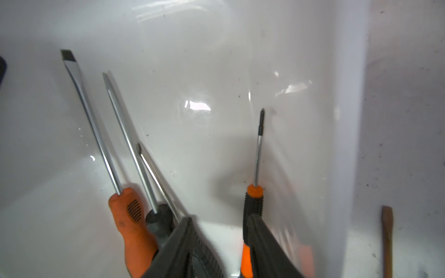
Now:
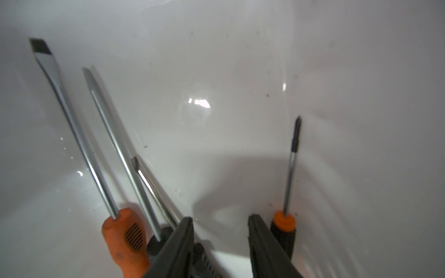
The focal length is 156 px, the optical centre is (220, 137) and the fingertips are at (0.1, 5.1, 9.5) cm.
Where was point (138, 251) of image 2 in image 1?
[137, 222]
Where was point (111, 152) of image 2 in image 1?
[117, 140]
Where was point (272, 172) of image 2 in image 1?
[245, 153]
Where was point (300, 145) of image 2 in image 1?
[264, 129]
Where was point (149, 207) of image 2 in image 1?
[149, 186]
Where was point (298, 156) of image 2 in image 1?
[263, 139]
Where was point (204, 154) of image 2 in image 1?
[195, 142]
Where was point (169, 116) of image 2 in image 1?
[166, 112]
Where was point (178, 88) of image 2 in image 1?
[174, 91]
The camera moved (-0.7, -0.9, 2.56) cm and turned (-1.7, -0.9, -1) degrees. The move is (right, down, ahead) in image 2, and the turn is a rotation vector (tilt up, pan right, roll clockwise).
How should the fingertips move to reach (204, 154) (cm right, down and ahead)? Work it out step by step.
In image 1: (195, 142)
Lens distortion: small
With the camera's turn undone = (195, 142) rotated by (1.7, 0.9, 1) degrees = (197, 137)
Disparity in y = 137 - 154 = -17 px
Pixels from centre = 137 - 137 = 0 px
Depth = (focal length * move down - pixels from centre * move ahead) / disparity = (156 * (-0.9) - 0 * 2.56) / (-17) = (-140.4 - 0) / (-17) = -140.4 / (-17) = 8.3 cm
Right of the camera = (x - centre x) * depth / focal length = (204 - 220) * 8.3 / 156 = -0.9 cm
Down from the camera = (y - centre y) * depth / focal length = (154 - 137) * 8.3 / 156 = 0.9 cm
From the fingertips = (right, down, depth) - fingertips = (-0.9, 0.9, 8.3) - (0.1, 5.1, 9.5) = (-1.0, -4.2, -1.2) cm
Between the fingers? no
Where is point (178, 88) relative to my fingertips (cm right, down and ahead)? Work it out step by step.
In image 1: (174, 91)
Lens distortion: small
With the camera's turn undone = (174, 91) rotated by (1.7, 0.9, 1) degrees = (177, 85)
Disparity in y = 85 - 88 = -3 px, too small to triangulate
Depth by eye: about 8.2 cm
Right of the camera: about -2.2 cm
Down from the camera: about -2.4 cm
From the fingertips = (right, down, depth) - fingertips = (-2.2, -2.4, 8.2) - (0.1, 5.1, 9.5) = (-2.3, -7.5, -1.3) cm
Between the fingers? no
